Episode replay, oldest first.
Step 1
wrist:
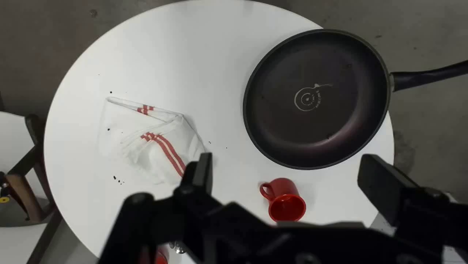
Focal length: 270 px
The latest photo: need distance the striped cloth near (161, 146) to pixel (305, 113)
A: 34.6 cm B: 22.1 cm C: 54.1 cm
A
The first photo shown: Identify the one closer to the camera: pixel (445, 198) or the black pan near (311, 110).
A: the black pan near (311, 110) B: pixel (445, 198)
B
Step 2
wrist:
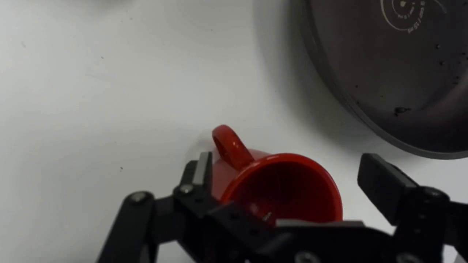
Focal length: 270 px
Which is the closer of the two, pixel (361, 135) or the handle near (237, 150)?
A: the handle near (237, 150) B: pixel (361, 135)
A
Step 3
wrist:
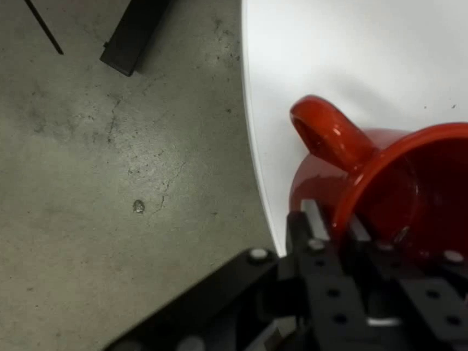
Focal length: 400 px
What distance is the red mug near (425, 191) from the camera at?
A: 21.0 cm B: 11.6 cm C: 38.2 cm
A
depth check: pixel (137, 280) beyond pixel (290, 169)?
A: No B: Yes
B
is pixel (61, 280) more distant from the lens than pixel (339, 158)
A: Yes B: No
A
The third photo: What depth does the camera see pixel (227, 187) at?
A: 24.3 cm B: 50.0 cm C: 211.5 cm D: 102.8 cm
D
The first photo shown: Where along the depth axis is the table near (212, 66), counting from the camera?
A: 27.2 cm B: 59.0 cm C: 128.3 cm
B
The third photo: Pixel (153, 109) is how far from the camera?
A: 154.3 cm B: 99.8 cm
B
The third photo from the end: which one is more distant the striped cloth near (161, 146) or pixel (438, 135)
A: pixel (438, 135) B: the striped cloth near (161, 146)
A
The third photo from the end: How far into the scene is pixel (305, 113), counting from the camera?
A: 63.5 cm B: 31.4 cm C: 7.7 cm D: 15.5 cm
A
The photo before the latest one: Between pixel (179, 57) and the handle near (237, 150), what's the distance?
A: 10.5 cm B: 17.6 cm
A
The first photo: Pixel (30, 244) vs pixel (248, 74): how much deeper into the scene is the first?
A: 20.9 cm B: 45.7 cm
B
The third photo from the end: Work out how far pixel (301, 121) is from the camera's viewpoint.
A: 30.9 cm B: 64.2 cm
B
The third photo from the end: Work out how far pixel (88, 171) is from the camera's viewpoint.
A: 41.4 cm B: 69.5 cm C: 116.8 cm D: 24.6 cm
B
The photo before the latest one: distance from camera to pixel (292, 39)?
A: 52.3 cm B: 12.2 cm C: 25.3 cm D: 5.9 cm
C
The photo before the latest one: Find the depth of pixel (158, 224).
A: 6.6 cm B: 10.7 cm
B
